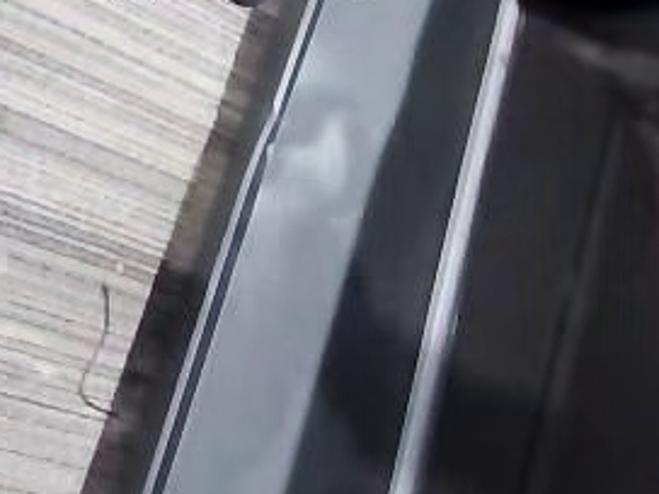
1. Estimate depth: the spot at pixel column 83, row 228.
59.7 cm
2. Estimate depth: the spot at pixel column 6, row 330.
57.0 cm
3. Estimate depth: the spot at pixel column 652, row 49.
7.7 cm
